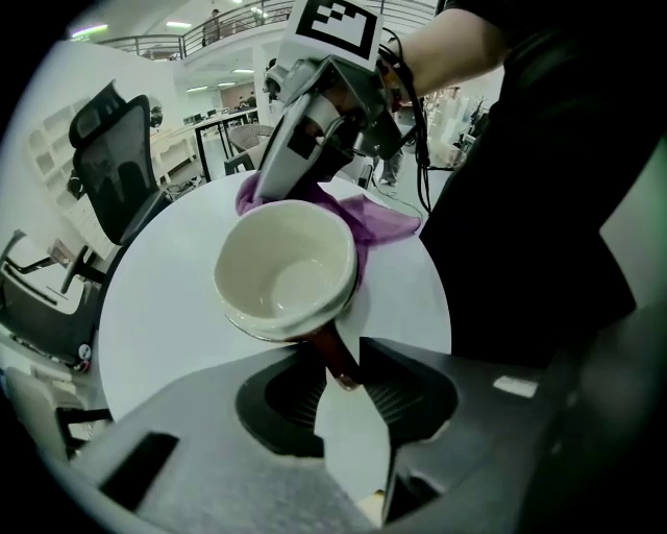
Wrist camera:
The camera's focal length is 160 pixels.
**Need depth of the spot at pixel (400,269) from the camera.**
6.7 inches

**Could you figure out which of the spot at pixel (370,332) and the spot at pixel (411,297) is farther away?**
The spot at pixel (411,297)

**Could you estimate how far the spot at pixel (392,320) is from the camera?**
5.3 inches

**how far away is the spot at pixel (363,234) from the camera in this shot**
7.6 inches

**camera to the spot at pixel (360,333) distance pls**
5.0 inches

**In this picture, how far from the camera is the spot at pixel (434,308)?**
5.6 inches

